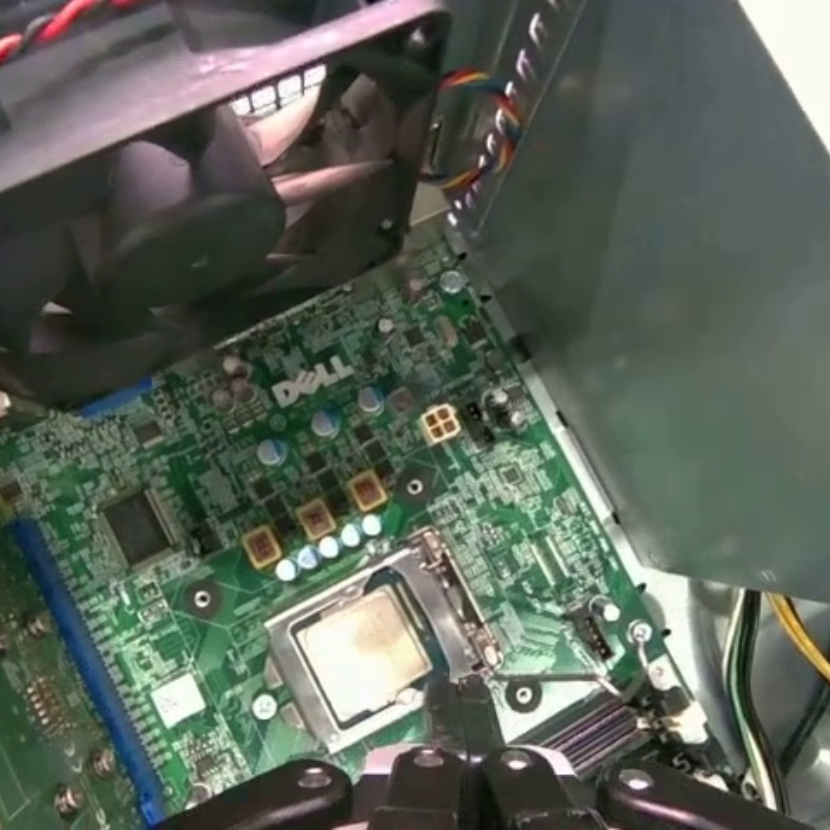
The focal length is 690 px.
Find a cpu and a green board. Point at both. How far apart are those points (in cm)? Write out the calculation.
Cpu: pixel (365, 654), depth ≈ 21.1 cm
Green board: pixel (192, 502), depth ≈ 21.8 cm
Difference in the image plane ≈ 7.2 cm
Depth difference = 21.8 − 21.1 = 0.7 cm
Distance = √(difference in the image plane² + depth difference²) = √(7.2² + 0.7²) = 7.2 cm
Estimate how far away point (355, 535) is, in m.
0.213
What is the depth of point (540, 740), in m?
0.217
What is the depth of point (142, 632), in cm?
21.1
